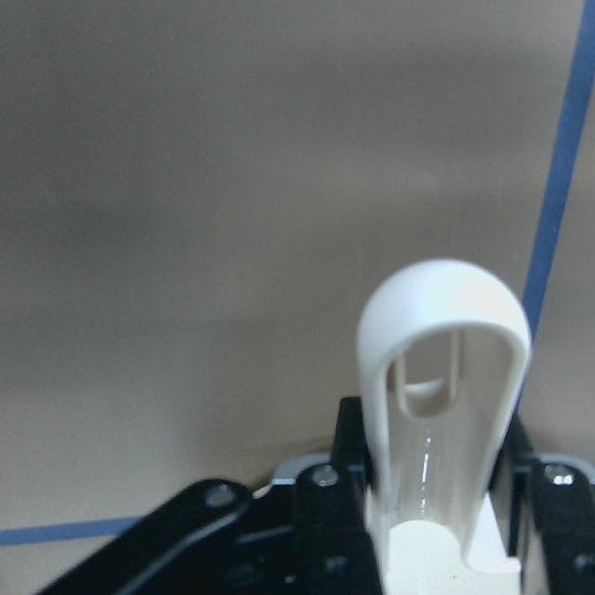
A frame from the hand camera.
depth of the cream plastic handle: 0.16 m
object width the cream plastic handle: 0.04 m
